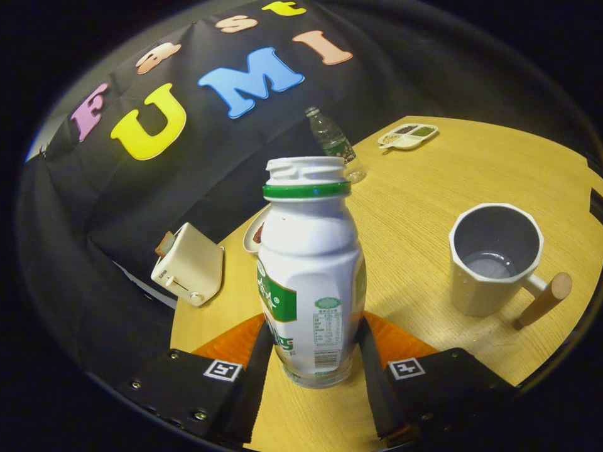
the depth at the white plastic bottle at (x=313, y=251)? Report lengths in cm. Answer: 8.1
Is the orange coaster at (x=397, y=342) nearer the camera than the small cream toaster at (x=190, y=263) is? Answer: Yes.
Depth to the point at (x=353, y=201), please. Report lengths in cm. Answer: 41.3
